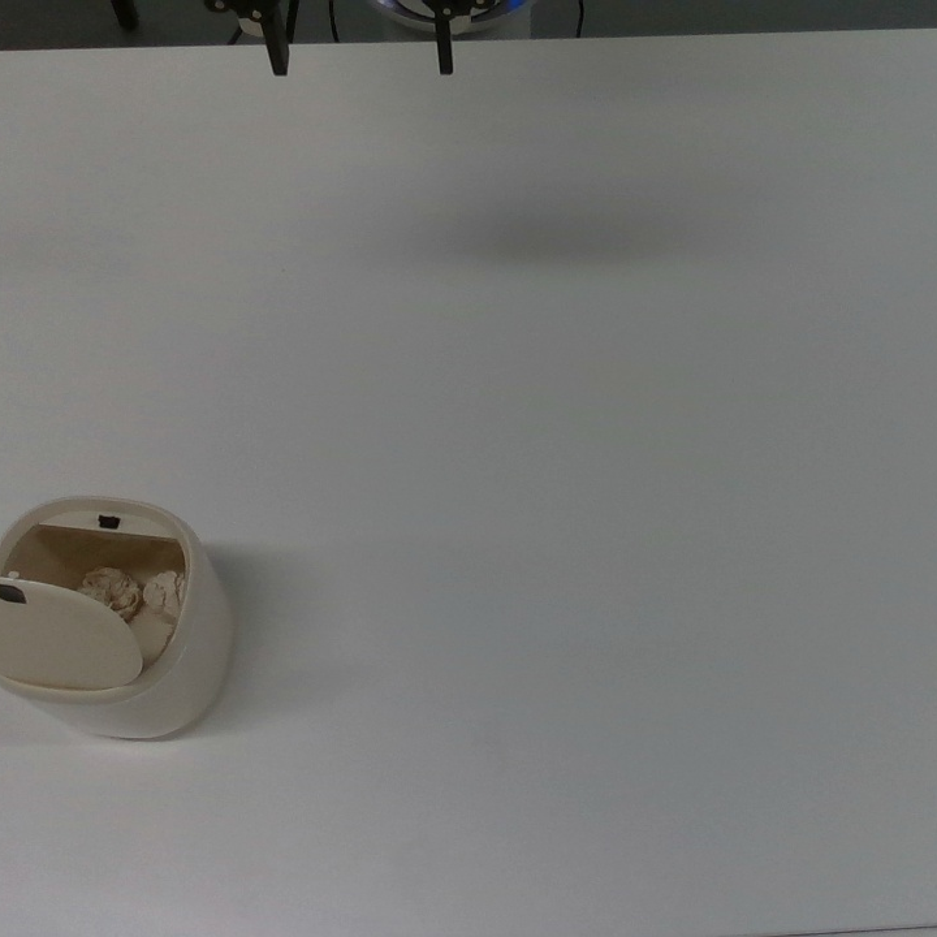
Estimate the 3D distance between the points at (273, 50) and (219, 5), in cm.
3.8
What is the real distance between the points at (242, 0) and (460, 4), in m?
0.12
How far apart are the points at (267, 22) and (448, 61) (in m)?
0.10
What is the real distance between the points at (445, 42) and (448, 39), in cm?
0.5
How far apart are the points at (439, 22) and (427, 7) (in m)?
0.01
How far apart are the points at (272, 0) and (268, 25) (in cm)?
1.7
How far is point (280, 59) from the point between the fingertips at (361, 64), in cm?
4.5
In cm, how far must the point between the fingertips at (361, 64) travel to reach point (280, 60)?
4.5
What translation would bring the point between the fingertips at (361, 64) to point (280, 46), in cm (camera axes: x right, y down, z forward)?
-4.3, -0.7, -1.0
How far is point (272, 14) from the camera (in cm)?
62.9
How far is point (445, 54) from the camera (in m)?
0.64
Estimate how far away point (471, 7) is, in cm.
61.3
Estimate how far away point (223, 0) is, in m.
0.61
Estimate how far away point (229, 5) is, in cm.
61.6
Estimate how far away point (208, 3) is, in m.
0.61
